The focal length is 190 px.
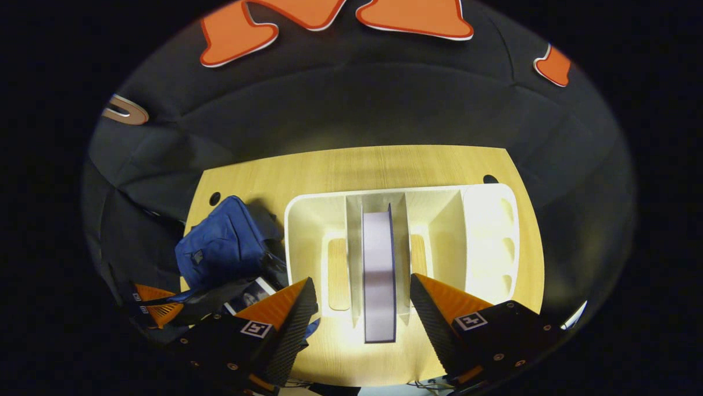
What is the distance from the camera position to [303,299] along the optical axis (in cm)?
11.0

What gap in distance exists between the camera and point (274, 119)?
0.32m

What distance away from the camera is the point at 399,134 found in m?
0.42

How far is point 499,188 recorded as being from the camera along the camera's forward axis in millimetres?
234

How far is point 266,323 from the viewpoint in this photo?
7.2cm

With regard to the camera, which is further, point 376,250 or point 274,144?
point 274,144

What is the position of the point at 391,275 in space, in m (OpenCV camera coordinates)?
(0.038, 0.083, 0.161)

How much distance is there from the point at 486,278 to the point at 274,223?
0.45 metres

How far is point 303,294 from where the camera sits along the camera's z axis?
114 millimetres

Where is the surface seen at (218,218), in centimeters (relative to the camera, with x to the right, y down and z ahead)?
(-29.7, 4.8, 33.9)

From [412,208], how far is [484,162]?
1.214ft

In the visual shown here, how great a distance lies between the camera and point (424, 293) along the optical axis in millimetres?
108

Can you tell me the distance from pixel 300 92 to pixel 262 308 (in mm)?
334

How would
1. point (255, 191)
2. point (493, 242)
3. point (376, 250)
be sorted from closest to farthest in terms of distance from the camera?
1. point (376, 250)
2. point (493, 242)
3. point (255, 191)

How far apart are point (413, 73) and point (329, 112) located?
18.2 centimetres

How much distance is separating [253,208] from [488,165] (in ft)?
2.17

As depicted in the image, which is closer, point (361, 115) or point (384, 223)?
point (384, 223)

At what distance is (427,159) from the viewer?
0.47 m

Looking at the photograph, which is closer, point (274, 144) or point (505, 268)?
point (505, 268)

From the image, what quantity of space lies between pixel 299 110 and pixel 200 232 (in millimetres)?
387

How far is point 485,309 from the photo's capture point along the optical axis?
63 millimetres

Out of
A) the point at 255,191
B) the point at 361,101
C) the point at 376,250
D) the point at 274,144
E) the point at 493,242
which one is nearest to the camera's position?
the point at 376,250

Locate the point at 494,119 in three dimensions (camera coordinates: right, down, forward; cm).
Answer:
(35.4, -22.5, 32.2)
